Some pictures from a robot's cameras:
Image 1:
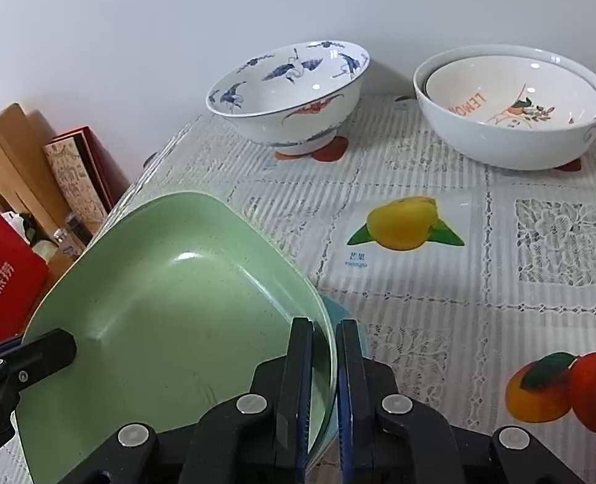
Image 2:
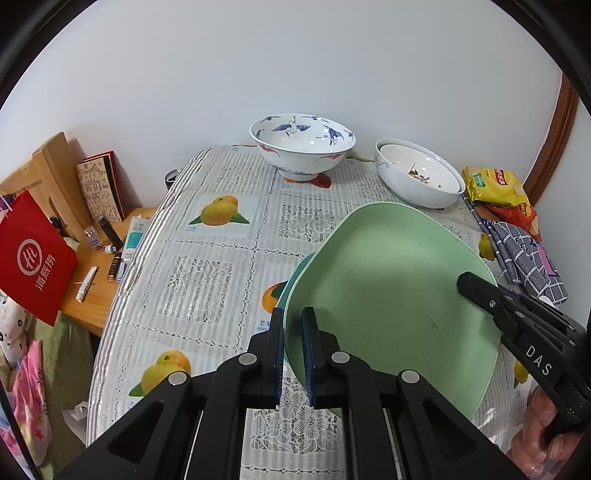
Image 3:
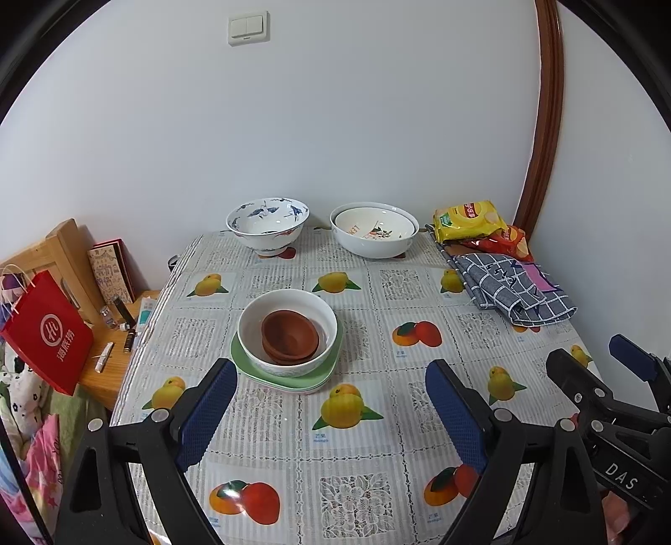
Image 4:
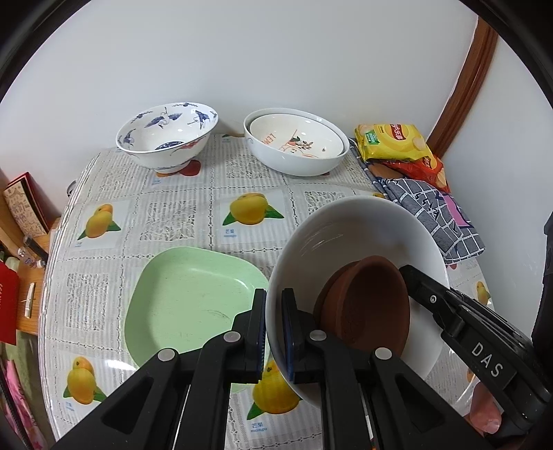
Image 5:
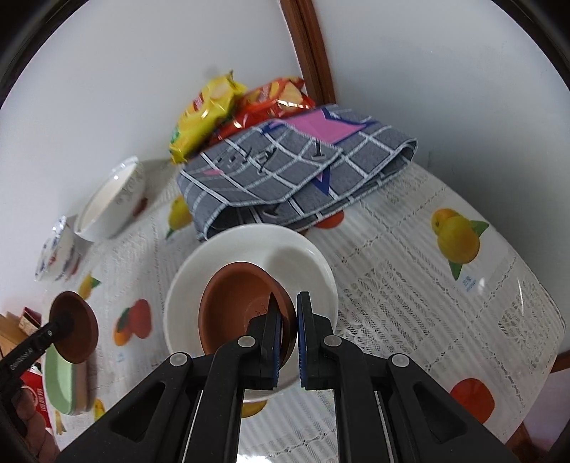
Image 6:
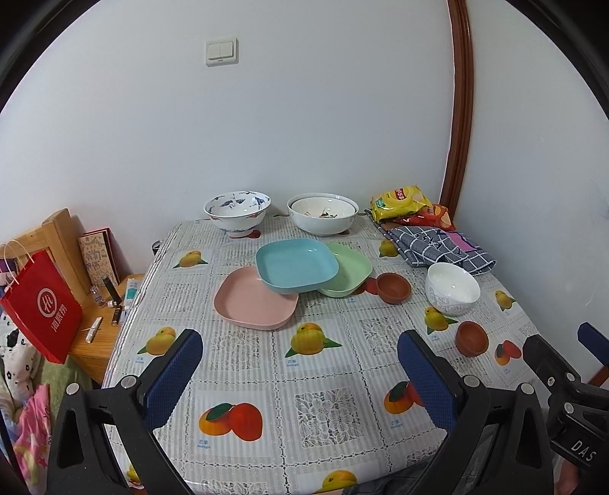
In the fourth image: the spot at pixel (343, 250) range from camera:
5 inches
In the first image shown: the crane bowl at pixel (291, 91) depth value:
18 inches
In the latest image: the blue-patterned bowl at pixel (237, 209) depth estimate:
26 inches
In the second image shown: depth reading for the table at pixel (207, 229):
12 inches
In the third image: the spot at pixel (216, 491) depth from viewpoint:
8 inches
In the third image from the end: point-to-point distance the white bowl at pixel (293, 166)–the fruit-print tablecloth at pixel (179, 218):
7 inches
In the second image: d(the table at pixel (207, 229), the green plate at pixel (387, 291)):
10 inches
